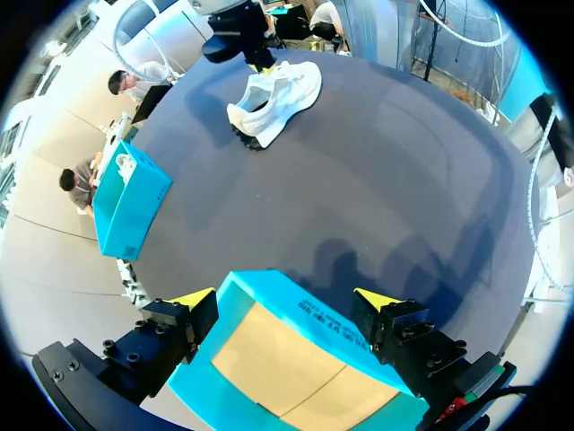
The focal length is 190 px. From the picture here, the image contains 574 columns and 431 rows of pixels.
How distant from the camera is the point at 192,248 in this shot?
0.411 metres

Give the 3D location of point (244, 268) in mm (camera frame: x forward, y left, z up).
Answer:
(359, 80, -94)

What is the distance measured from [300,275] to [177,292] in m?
0.321

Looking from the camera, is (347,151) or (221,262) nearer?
(347,151)

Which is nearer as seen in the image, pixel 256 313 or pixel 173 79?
pixel 256 313

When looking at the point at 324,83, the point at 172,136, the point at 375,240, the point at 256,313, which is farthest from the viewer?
the point at 172,136

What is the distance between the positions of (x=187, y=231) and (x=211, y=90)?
55.1cm

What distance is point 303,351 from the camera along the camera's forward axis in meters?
0.284

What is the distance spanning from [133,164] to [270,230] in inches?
20.15

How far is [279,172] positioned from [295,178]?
38 mm

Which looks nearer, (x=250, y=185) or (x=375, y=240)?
(x=375, y=240)

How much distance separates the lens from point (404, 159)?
12.12 inches

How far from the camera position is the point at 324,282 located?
12.12 inches

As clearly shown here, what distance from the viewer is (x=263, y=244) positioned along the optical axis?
35.8 centimetres

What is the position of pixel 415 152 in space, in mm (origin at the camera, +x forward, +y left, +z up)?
(303, -266, 138)

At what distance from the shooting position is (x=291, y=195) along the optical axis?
0.362 metres

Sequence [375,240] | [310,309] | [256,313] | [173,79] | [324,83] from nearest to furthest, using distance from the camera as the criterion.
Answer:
[310,309], [375,240], [256,313], [324,83], [173,79]

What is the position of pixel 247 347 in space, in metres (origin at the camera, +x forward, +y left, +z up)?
(0.316, 0.077, -0.258)

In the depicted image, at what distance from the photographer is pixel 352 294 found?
11.24 inches

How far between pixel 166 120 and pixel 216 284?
2.402 feet

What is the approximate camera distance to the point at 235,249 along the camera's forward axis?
1.226 feet

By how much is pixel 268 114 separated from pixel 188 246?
352 mm

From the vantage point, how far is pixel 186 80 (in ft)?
2.307
